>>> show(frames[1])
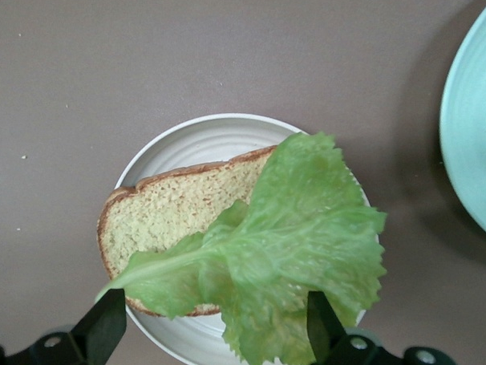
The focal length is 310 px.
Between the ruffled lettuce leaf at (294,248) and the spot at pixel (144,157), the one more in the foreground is the ruffled lettuce leaf at (294,248).
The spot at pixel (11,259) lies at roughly 28.5 centimeters from the camera.
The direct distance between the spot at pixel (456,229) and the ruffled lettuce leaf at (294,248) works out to 14.6 centimeters.
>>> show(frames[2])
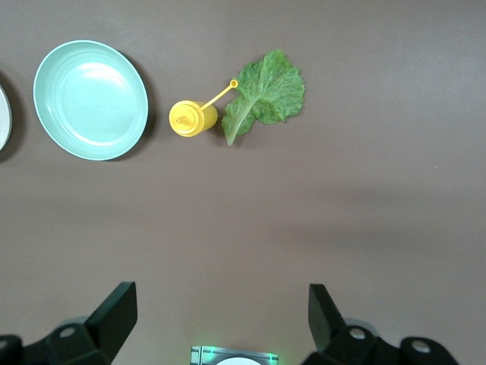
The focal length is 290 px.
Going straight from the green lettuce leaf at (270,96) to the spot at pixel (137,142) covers 25.7 centimeters.
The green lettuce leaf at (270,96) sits 49.4 centimeters from the camera.
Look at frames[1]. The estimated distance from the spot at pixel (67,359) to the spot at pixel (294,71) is 20.6 centimeters.
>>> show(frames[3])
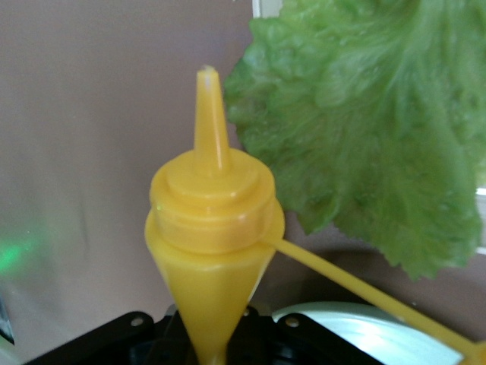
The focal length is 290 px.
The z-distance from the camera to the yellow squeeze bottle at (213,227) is 8.7 centimeters.
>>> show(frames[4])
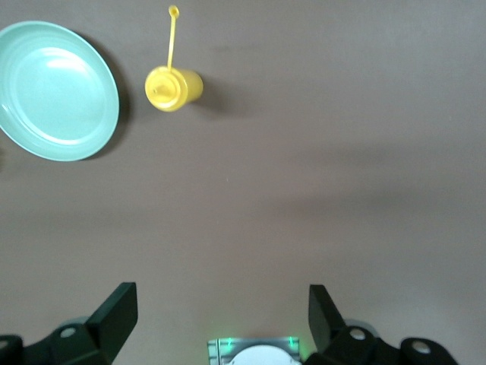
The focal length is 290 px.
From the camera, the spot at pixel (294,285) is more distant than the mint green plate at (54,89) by 13.2 centimeters.
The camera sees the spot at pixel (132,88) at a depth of 45.7 centimeters.
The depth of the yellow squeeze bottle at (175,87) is 31.9 centimeters.
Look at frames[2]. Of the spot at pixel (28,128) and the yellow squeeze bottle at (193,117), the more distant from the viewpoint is the spot at pixel (28,128).
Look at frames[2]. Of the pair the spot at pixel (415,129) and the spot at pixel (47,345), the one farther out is the spot at pixel (415,129).
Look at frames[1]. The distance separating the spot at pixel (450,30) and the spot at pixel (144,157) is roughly 22.2 centimeters.
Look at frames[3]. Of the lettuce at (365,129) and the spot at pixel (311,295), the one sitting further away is the spot at pixel (311,295).
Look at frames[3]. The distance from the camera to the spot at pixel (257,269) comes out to 9.9 centimeters.
